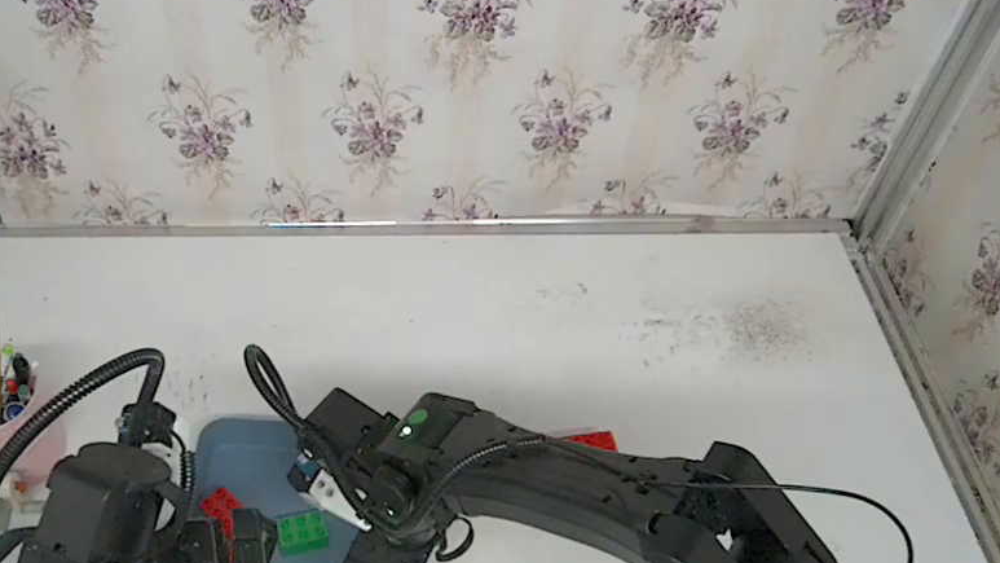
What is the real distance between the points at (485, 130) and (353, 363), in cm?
34.3
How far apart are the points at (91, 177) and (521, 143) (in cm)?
55.5
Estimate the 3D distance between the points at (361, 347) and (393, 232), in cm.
22.3
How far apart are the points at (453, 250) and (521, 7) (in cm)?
32.6
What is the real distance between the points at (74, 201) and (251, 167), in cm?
24.2
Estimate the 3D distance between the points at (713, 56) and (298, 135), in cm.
50.7
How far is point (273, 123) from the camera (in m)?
1.163
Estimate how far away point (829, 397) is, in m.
1.099
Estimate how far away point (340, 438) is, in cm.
74.5
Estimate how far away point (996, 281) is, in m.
1.055
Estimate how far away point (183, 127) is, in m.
1.170
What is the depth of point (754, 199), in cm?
127.6
